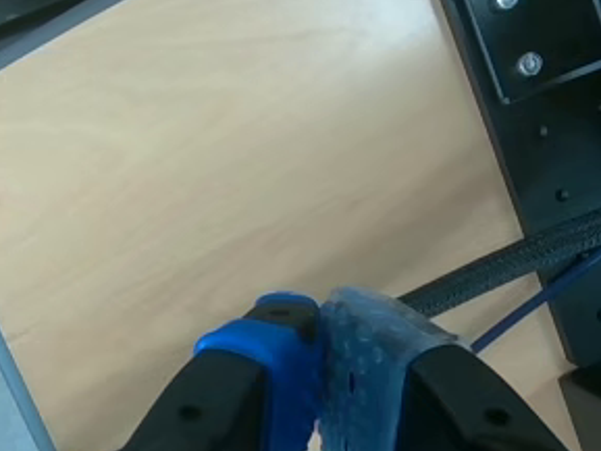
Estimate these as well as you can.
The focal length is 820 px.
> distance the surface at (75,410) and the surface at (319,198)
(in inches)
Estimated: 5.7 in.
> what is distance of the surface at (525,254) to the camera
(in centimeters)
Looks like 34.8 cm.
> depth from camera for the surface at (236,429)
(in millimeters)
It's 92 mm away.
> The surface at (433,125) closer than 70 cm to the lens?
yes
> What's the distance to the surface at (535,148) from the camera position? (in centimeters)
Roughly 37.9 cm.
